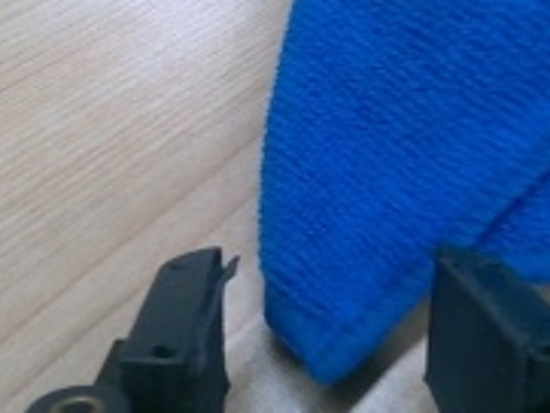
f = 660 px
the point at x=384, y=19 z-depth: 0.126 m
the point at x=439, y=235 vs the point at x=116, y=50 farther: the point at x=116, y=50
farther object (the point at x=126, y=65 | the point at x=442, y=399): the point at x=126, y=65
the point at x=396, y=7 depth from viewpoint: 0.125 m
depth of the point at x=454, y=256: 0.091 m
